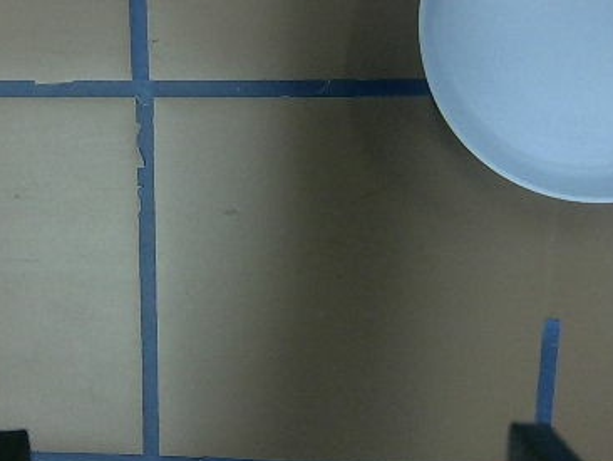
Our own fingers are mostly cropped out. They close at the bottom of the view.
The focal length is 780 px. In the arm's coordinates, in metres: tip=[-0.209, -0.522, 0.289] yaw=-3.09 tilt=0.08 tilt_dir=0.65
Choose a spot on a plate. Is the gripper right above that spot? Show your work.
Plate: pixel (576, 2)
Spot straight below the gripper: (262, 180)
Error right in the image ≈ 0.171 m
Error up in the image ≈ 0.098 m
Image right, in the arm's axes = (cos(yaw), sin(yaw)) = (cos(-3.09), sin(-3.09)) = (-0.999, -0.052)
Image up, in the arm's axes = (-sin(yaw), cos(yaw)) = (0.052, -0.999)
Move = error right · image right + error up · image up = 0.171 · (-0.999, -0.052) + 0.098 · (0.052, -0.999) = (-0.166, -0.107) m
New position = tip + move = (-0.209, -0.522) + (-0.166, -0.107) = (-0.375, -0.629) m
Distance to move = √((-0.166)² + (-0.107)²) = 0.197 m
Lined up (within 0.02 m)? 0.197 ≥ 0.02, so no
